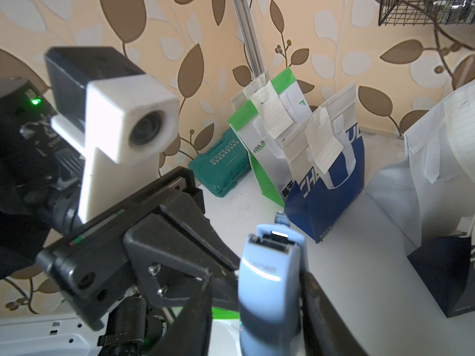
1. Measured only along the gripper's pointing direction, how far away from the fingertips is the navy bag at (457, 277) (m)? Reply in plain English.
Looks like 0.138 m.
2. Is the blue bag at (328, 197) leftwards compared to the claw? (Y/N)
N.
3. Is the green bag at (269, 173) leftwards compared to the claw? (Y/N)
N.
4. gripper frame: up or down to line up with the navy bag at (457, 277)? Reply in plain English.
To aim directly at the navy bag at (457, 277), the end effector must shift, in its own frame, down.
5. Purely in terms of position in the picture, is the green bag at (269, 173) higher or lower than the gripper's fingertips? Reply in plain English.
In the picture, the green bag at (269, 173) appears higher than the gripper's fingertips.
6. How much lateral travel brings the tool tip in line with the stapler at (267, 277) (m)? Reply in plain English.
0.005 m to the right to line up with the stapler at (267, 277).
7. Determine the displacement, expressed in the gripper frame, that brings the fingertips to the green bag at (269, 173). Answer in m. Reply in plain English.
Using the gripper's own axes, the move from the fingertips to the green bag at (269, 173) is 0.035 m to the right, 0.119 m down and 0.357 m forward.
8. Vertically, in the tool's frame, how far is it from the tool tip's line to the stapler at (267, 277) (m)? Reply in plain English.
You need 0.017 m up.
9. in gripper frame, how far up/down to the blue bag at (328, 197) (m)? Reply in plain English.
The gripper's vertical error to the blue bag at (328, 197), expressed in its own frame, is 0.141 m down.
